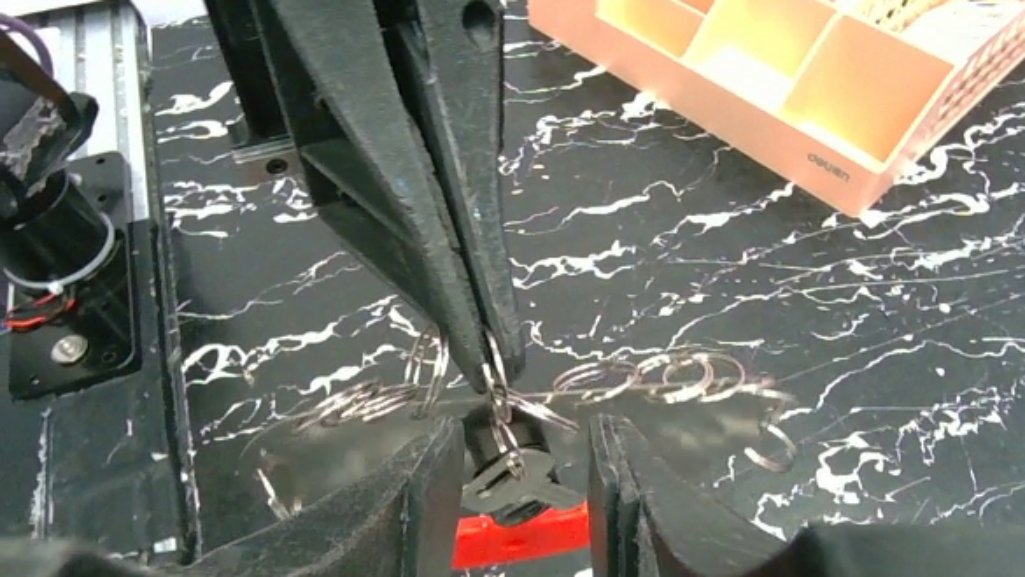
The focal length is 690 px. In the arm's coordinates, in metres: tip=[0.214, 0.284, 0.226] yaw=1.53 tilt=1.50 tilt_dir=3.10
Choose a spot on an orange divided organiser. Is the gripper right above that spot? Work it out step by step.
Orange divided organiser: pixel (713, 16)
Where the gripper would land: (527, 455)
Gap right in the image ≈ 0.120 m
Gap up in the image ≈ 0.393 m
Image right, in the arm's axes = (cos(yaw), sin(yaw)) = (cos(1.53), sin(1.53)) = (0.041, 0.999)
Image up, in the arm's axes = (-sin(yaw), cos(yaw)) = (-0.999, 0.041)
Move = gap right · image right + gap up · image up = 0.120 · (0.041, 0.999) + 0.393 · (-0.999, 0.041) = (-0.388, 0.136) m
Target = tip + move = (0.214, 0.284) + (-0.388, 0.136) = (-0.174, 0.420) m
Distance to move = √((-0.388)² + 0.136²) = 0.411 m
Lined up (within 0.02 m)? 0.411 ≥ 0.02, so no
